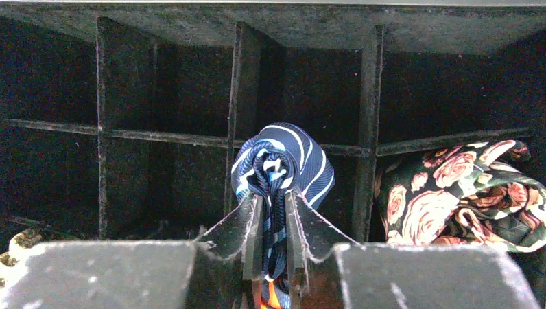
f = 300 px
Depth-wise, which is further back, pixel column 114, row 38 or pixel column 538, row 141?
pixel column 114, row 38

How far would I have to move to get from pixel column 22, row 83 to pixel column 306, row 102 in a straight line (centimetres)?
approximately 21.0 cm

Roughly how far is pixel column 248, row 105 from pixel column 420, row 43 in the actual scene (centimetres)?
approximately 12.0 cm

